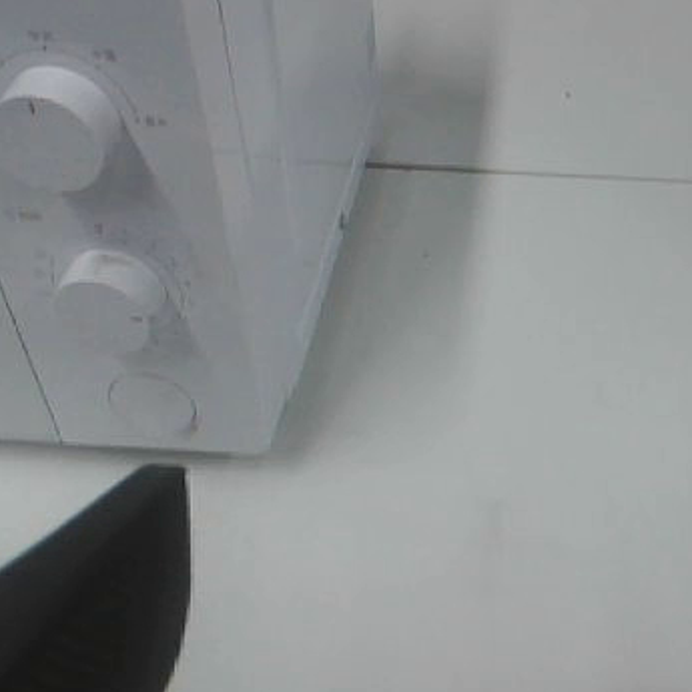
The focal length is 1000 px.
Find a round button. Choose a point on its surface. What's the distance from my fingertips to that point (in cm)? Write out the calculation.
Where the fingertips would meet: pixel (482, 543), depth: about 12.0 cm
Round button: pixel (59, 127), depth: about 31.3 cm
Forward = object depth - fingertip depth = 31.3 - 12.0 = 19.3 cm
Right of the fingertips: about -13.1 cm
Down from the fingertips: about -7.9 cm
Distance = sqrt(forward^2 + right^2 + down^2) = sqrt(19.3^2 + (-13.1)^2 + (-7.9)^2) = 24.6 cm
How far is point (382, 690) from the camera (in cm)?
36.2
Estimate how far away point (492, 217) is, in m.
0.57
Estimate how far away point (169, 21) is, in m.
0.31
